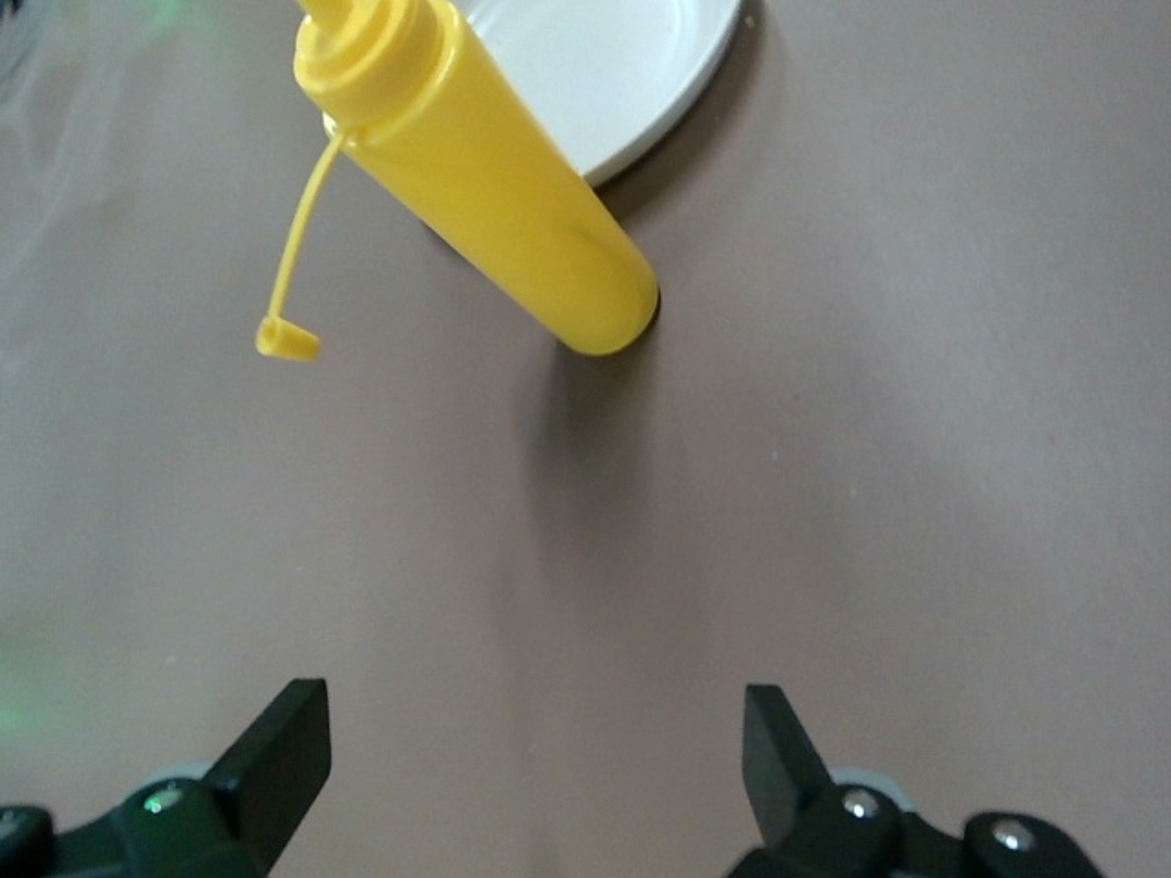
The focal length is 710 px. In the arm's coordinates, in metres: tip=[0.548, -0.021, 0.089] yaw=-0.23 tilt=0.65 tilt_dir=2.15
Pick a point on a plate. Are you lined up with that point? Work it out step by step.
Plate: pixel (608, 72)
Going straight down, the gripper lands at: (676, 689)
Offset right in the image: about -0.023 m
Offset up in the image: about 0.277 m
Image right, in the arm's axes = (cos(yaw), sin(yaw)) = (cos(-0.23), sin(-0.23)) = (0.974, -0.228)
Image up, in the arm's axes = (-sin(yaw), cos(yaw)) = (0.228, 0.974)
Move = offset right * image right + offset up * image up = -0.023 * (0.974, -0.228) + 0.277 * (0.228, 0.974) = (0.041, 0.275) m
New position = tip + move = (0.548, -0.021) + (0.041, 0.275) = (0.589, 0.254) m
Length of the move = sqrt(0.041^2 + 0.275^2) = 0.278 m
Lined up (within 0.02 m)? 0.278 >= 0.02, so no
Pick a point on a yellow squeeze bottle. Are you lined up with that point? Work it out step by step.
Yellow squeeze bottle: pixel (416, 101)
Going straight down, the gripper lands at: (676, 689)
Offset right in the image: about -0.008 m
Offset up in the image: about 0.139 m
Image right, in the arm's axes = (cos(yaw), sin(yaw)) = (cos(-0.23), sin(-0.23)) = (0.974, -0.228)
Image up, in the arm's axes = (-sin(yaw), cos(yaw)) = (0.228, 0.974)
Move = offset right * image right + offset up * image up = -0.008 * (0.974, -0.228) + 0.139 * (0.228, 0.974) = (0.024, 0.137) m
New position = tip + move = (0.548, -0.021) + (0.024, 0.137) = (0.572, 0.116) m
Length of the move = sqrt(0.024^2 + 0.137^2) = 0.139 m
Lined up (within 0.02 m)? 0.139 >= 0.02, so no
